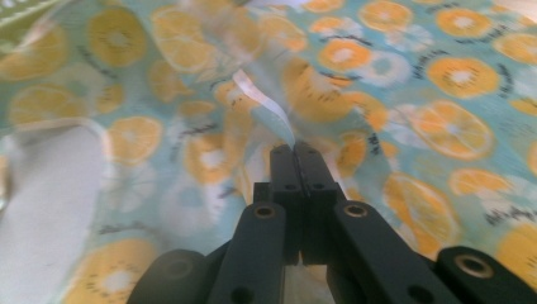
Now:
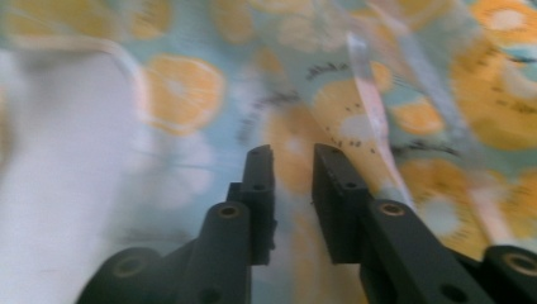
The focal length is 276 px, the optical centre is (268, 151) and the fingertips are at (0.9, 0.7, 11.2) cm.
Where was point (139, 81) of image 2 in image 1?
[105, 138]
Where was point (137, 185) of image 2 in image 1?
[108, 199]
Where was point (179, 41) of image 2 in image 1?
[130, 108]
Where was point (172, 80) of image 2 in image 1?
[127, 132]
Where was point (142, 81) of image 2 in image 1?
[106, 137]
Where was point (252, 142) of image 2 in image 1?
[178, 160]
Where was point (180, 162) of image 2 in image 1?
[134, 182]
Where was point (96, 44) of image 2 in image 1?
[73, 121]
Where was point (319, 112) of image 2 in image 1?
[228, 134]
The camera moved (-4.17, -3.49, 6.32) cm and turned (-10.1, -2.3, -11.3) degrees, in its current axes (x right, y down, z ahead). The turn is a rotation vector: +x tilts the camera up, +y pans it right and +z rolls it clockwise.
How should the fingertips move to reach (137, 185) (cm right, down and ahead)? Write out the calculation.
Same point in image 1: (108, 199)
Lens distortion: small
Corrected for the turn = (108, 199) rotated by (10.1, 2.3, 11.3) degrees = (122, 119)
Disparity in y = 119 - 185 = -66 px
Pixels from centre = 119 - 151 = -32 px
Depth = (focal length · move down - pixels from centre · move ahead) / disparity = (276 · (-3.49) - (-32) · 6.32) / (-66) = (-963.24 - (-202.24)) / (-66) = -761 / (-66) = 11.5 cm
Right of the camera = (x - centre x) · depth / focal length = (137 - 268) · 11.5 / 276 = -5.5 cm
Down from the camera = (y - centre y) · depth / focal length = (185 - 151) · 11.5 / 276 = 1.4 cm
Offset = (right, down, depth) - fingertips = (-5.5, 1.4, 11.5) - (0.9, 0.7, 11.2) = (-6.4, 0.7, 0.3) cm
Is that point where the fingertips would close? no
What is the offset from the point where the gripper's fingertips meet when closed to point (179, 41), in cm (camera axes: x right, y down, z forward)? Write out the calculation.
Same point in image 1: (130, 108)
Lens distortion: small
Corrected for the turn = (130, 108) rotated by (10.1, 2.3, 11.3) degrees = (153, 31)
Disparity in x = 153 - 179 = -26 px
Pixels from centre = 153 - 268 = -115 px
Depth = (focal length · move right - pixels from centre · move ahead) / disparity = (276 · (-4.17) - (-115) · 6.32) / (-26) = (-1150.92 - (-726.8)) / (-26) = -424.12 / (-26) = 16.3 cm
Right of the camera = (x - centre x) · depth / focal length = (179 - 268) · 16.3 / 276 = -5.3 cm
Down from the camera = (y - centre y) · depth / focal length = (41 - 151) · 16.3 / 276 = -6.5 cm
Offset = (right, down, depth) - fingertips = (-5.3, -6.5, 16.3) - (0.9, 0.7, 11.2) = (-6.2, -7.2, 5.1) cm
Is that point where the fingertips would close? no
